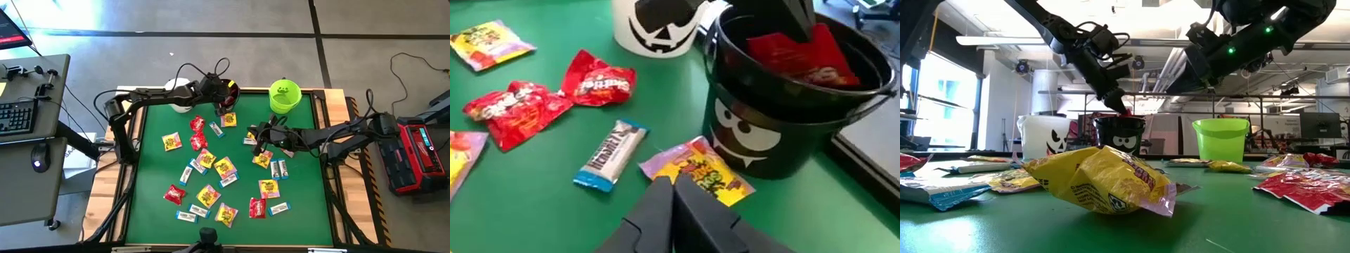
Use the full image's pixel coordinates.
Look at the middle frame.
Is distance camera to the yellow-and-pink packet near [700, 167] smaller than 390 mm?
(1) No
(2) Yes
(2)
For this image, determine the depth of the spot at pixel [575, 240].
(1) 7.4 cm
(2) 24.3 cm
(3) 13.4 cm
(2)
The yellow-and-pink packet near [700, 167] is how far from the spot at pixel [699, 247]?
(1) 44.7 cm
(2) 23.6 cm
(2)
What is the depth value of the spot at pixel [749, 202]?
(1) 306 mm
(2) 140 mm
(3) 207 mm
(1)
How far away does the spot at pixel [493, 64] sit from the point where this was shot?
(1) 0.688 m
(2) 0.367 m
(2)
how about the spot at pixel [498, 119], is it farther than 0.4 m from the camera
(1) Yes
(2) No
(2)
